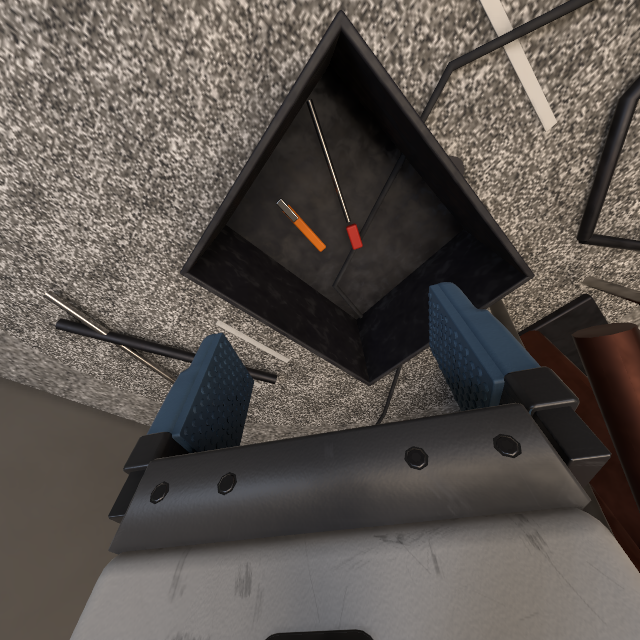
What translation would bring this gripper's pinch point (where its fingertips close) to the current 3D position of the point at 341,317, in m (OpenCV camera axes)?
(0.057, -0.017, 0.640)

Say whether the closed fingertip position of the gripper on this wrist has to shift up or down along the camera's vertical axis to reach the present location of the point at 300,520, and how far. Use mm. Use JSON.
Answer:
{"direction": "down", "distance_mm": 30}

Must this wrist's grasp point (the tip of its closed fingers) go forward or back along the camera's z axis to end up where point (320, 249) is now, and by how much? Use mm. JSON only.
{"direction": "forward", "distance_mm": 552}

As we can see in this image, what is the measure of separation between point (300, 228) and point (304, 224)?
14 mm

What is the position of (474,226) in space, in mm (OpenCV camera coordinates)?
(300, -182, 517)

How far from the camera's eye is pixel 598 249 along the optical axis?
2.368ft

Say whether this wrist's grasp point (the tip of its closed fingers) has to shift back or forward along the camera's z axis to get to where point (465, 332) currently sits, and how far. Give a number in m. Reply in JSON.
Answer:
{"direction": "back", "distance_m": 0.043}

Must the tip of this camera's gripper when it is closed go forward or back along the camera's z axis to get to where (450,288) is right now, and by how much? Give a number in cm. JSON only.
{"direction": "back", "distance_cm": 2.5}

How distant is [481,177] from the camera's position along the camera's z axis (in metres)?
0.61

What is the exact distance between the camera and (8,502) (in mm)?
817

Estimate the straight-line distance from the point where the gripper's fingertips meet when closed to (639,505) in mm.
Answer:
439

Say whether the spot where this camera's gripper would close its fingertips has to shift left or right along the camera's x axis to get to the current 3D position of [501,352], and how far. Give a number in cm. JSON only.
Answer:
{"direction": "right", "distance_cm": 4.8}

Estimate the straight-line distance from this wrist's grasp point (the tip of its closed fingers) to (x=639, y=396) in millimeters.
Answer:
358

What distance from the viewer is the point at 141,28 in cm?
45.4

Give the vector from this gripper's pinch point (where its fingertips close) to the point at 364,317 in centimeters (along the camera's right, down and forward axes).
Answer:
(13.1, -1.7, 67.8)

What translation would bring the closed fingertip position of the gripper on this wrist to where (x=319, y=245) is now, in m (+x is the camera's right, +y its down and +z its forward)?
(-0.006, -0.199, 0.545)

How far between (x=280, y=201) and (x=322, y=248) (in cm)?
15.0

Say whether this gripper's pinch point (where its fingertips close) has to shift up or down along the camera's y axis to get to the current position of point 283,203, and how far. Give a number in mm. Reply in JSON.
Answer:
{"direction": "up", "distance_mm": 277}

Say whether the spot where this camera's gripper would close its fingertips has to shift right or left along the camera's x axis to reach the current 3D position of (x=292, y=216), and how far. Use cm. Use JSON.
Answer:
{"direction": "left", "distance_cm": 7.0}
